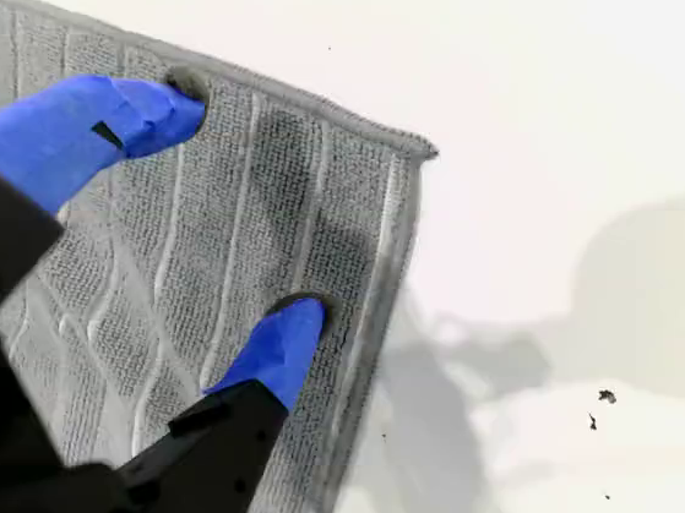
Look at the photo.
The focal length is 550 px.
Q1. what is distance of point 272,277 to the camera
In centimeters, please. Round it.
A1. I'd say 17 cm.

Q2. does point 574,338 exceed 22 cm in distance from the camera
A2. No

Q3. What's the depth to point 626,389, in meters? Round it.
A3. Close to 0.14 m.

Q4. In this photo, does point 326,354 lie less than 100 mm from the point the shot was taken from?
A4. No

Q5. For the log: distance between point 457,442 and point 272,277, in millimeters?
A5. About 73 mm apart.

